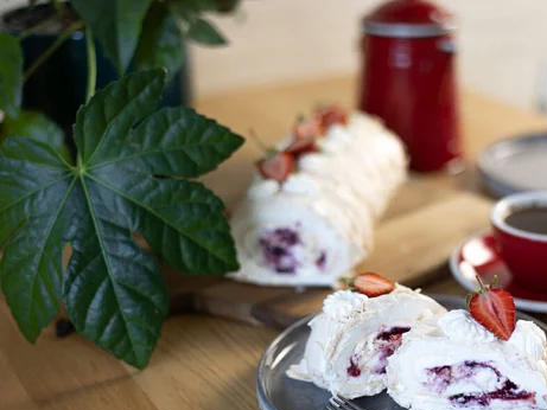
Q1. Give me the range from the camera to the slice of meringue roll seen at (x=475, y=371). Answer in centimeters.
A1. About 73.2 centimeters

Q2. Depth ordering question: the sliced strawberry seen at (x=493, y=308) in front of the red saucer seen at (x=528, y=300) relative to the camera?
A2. Yes

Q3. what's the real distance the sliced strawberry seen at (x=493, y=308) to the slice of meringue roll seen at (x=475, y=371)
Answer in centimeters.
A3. About 4.0 centimeters

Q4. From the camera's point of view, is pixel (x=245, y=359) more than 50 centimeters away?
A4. Yes

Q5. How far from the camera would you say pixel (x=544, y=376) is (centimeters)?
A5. About 72.3 centimeters

